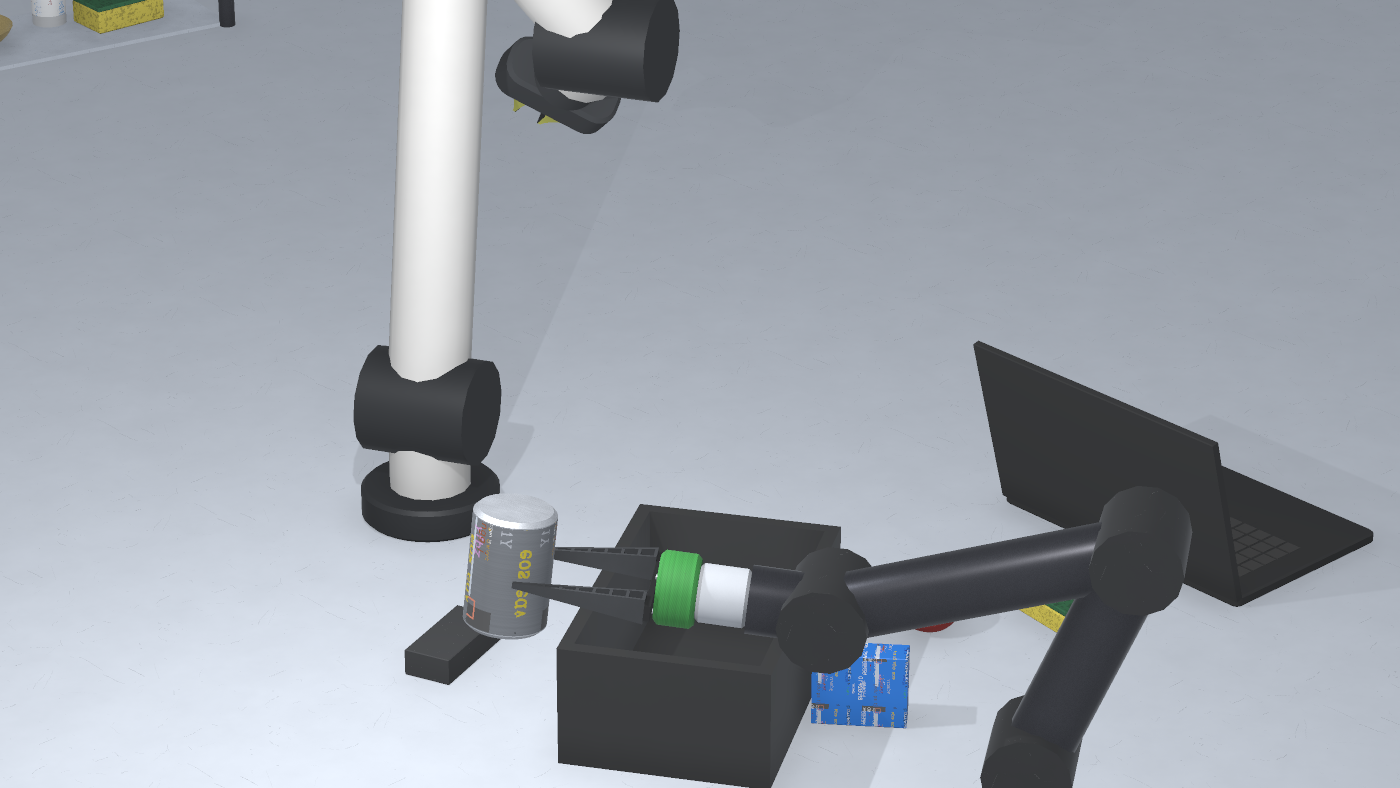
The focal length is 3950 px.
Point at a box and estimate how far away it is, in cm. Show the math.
Location: (865, 690)
Edges: (812, 682), (908, 686)
Apparent size = √((908 − 812)² + (686 − 682)²) = 96 px
Real size ≈ 8.9 cm
Distance from the camera = focal length × real size / apparent size = 3950 × 8.9 / 96 = 366.2 cm
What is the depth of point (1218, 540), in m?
3.868
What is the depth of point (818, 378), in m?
4.393
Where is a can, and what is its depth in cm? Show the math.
Location: (505, 559)
Edges: (502, 638), (517, 494)
Apparent size = √((517 − 502)² + (638 − 494)²) = 145 px
Real size ≈ 12.6 cm
Distance from the camera = focal length × real size / apparent size = 3950 × 12.6 / 145 = 343.2 cm
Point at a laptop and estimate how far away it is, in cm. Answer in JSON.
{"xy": [1125, 446], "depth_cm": 389.9}
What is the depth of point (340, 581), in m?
3.956
